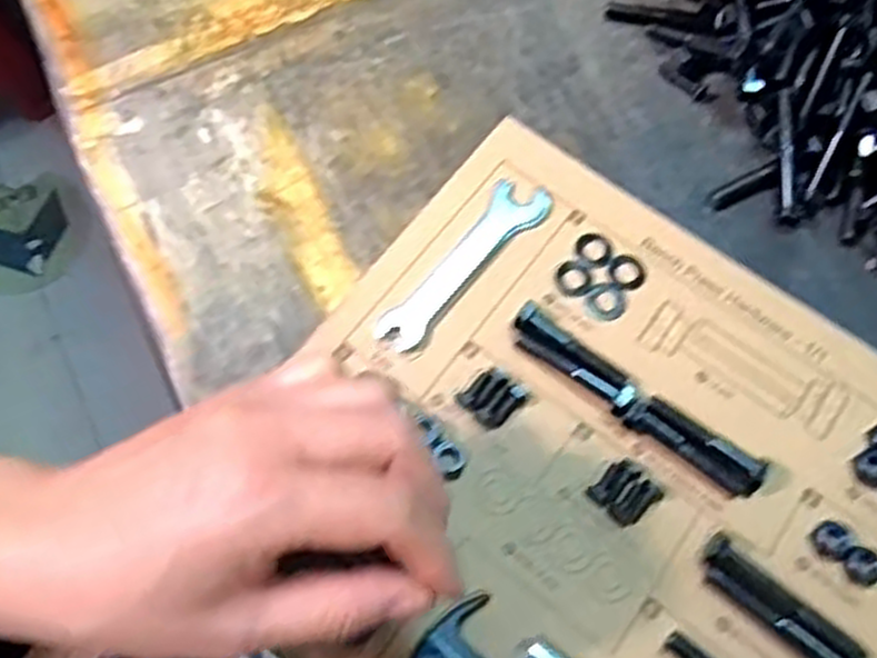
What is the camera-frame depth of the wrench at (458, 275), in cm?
44.0
